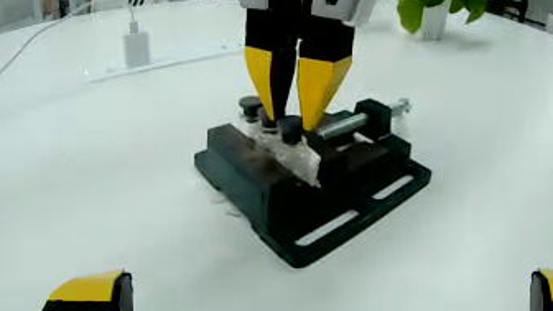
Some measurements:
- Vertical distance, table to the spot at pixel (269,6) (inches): 5.3
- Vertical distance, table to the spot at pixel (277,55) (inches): 4.2
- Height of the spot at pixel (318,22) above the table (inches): 5.1
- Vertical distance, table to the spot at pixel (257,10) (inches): 5.1
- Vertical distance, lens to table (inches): 6.4
